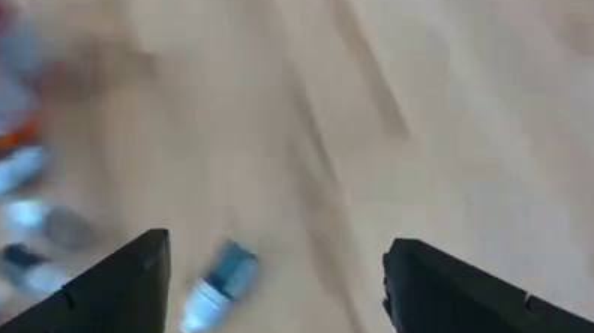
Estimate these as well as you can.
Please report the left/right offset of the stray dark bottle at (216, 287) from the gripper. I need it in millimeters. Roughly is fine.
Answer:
21 to the left
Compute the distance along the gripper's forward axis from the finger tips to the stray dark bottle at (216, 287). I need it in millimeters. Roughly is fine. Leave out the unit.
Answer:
103
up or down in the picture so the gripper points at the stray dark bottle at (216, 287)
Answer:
down
